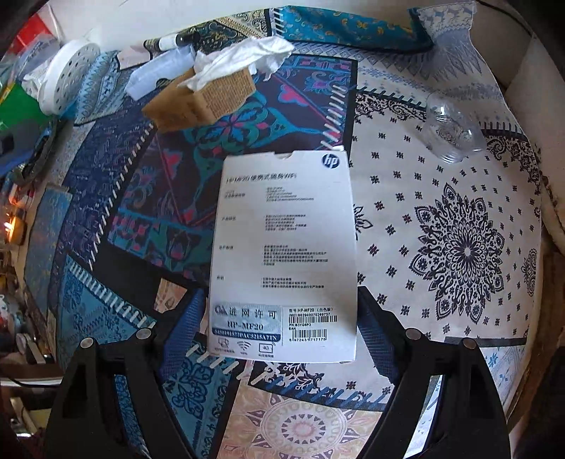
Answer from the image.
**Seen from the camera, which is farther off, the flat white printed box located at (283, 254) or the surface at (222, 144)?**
the surface at (222, 144)

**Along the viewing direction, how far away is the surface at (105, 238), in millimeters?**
roughly 167 mm

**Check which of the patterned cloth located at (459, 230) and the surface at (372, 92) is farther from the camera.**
the surface at (372, 92)

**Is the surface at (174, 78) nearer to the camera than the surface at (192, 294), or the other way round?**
the surface at (192, 294)

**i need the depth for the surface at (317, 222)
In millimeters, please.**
roughly 104 mm

